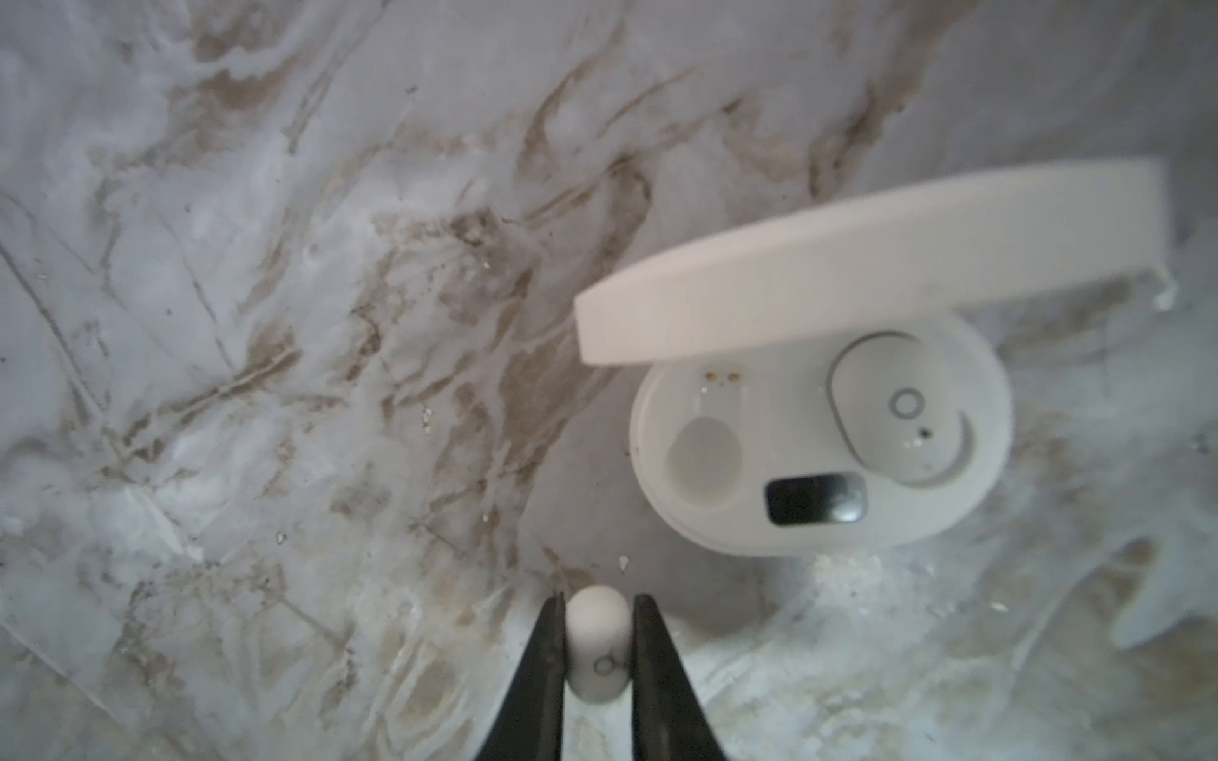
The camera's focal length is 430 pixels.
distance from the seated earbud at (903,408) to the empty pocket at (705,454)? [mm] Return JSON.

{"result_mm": 30}

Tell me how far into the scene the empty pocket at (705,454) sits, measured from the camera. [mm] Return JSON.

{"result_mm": 75}

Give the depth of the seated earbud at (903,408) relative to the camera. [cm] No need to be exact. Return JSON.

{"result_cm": 6}

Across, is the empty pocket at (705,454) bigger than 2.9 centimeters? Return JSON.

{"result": false}

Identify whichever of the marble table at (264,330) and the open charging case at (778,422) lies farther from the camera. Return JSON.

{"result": "marble table"}

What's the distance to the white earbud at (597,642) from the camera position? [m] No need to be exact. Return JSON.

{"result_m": 0.09}

